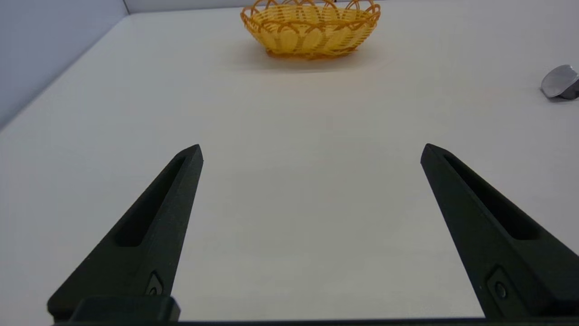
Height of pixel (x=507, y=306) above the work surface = 0.102 metres
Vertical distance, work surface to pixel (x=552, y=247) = 0.114 metres
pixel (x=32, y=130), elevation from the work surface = 0.000 metres
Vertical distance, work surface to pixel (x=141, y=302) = 0.122 metres
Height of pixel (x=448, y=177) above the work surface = 0.106 metres
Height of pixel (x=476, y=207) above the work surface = 0.110 metres
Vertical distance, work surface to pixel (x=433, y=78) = 0.000 metres
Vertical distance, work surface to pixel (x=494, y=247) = 0.109 metres
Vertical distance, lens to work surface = 0.182 metres
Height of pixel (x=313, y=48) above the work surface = 0.022 metres
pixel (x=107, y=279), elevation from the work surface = 0.120 metres
